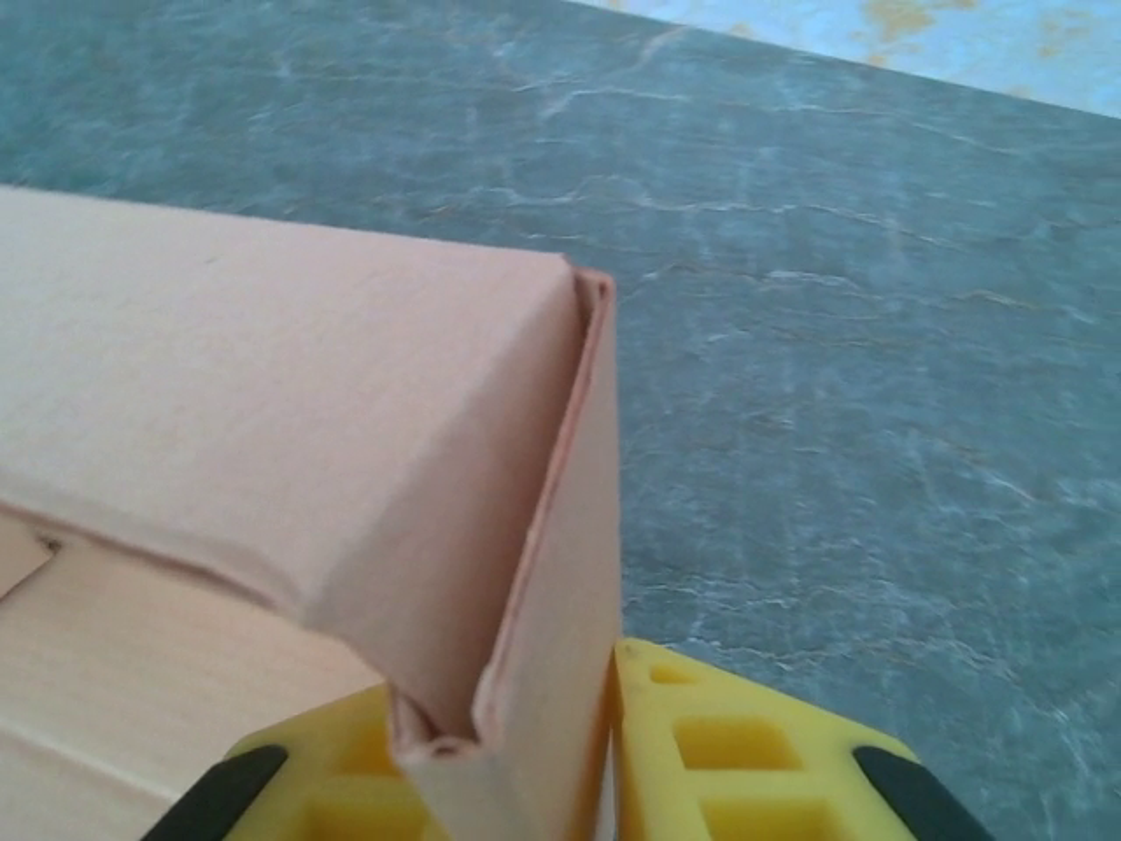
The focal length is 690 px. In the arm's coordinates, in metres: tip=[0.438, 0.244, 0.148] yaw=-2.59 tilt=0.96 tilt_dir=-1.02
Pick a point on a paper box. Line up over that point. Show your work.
Paper box: pixel (347, 433)
Where the gripper would land: (570, 672)
Gap right in the picture ≈ -0.018 m
Gap up in the picture ≈ 0.012 m
Picture right, in the arm's axes = (cos(yaw), sin(yaw)) = (cos(-2.59), sin(-2.59)) = (-0.852, -0.524)
Picture up, in the arm's axes = (-sin(yaw), cos(yaw)) = (0.524, -0.852)
Move = gap right × picture right + gap up × picture up = -0.018 × (-0.852, -0.524) + 0.012 × (0.524, -0.852) = (0.022, -0.001) m
Goal = tip + move = (0.438, 0.244) + (0.022, -0.001) = (0.460, 0.243) m
Length of the move = √(0.022² + (-0.001)²) = 0.022 m
Lined up to begin with (within 0.02 m)? 0.022 ≥ 0.02, so no
